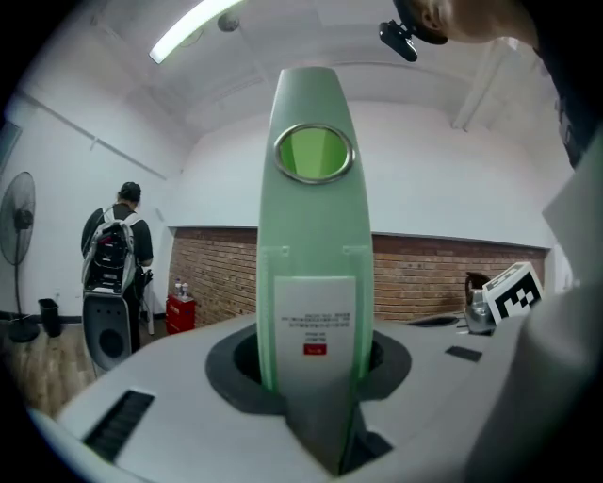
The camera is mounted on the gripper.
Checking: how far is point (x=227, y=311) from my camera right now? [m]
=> 1.28
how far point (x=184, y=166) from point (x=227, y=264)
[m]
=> 1.98
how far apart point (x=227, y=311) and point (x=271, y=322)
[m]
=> 1.60
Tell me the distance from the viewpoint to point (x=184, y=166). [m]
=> 1.81
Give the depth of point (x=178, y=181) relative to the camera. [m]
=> 1.76
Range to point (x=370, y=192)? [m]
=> 1.03
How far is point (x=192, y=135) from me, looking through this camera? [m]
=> 1.79
